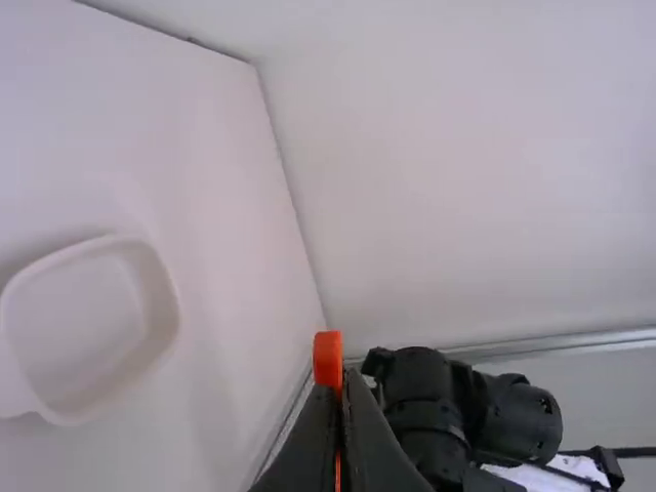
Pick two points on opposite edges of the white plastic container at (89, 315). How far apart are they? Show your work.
Real size ≈ 15.8 cm
Edge pixels: (89, 240), (89, 418)
Size in the image = 418 − 240 = 178 px
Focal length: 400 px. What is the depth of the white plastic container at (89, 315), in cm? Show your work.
Distance from the camera = focal length × real size / size in the image = 400 × 15.8 / 178 = 35.5 cm
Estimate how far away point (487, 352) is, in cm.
94.4
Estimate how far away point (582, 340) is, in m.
0.883
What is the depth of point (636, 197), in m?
0.803
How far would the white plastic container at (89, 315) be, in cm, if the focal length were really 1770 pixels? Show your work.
Distance from the camera = focal length × real size / size in the image = 1770 × 15.8 / 178 = 157.1 cm
